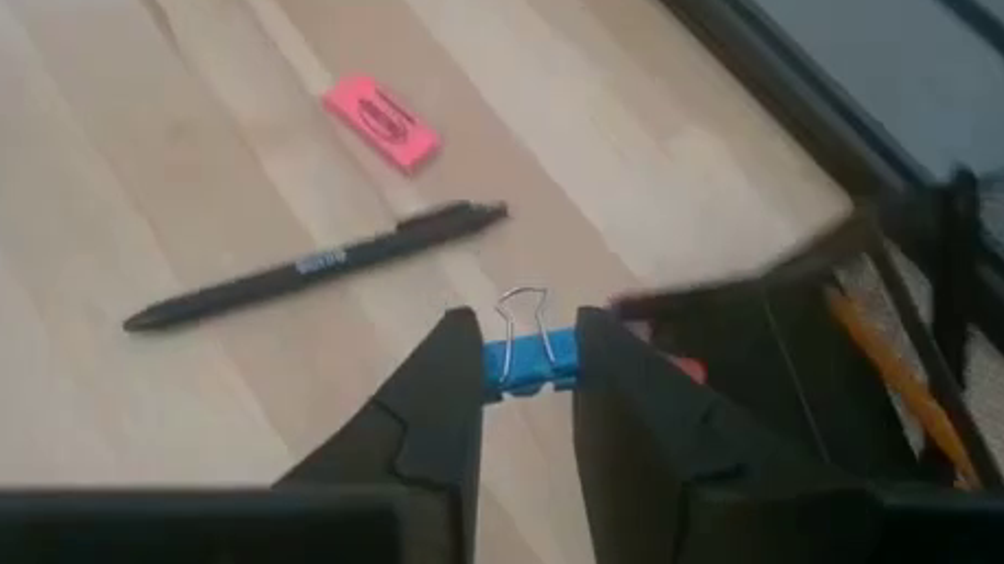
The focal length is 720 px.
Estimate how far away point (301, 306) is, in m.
0.261
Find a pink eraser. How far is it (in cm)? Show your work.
Pixel: (364, 106)
Opposite edges: (338, 83), (427, 158)
Span in the image = √((427 - 338)² + (158 - 83)²) = 116 px
Actual span ≈ 4.9 cm
Distance = focal length × actual span / span in the image = 720 × 4.9 / 116 = 30.4 cm
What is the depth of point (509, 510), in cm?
24.1
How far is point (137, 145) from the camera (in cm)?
27.9
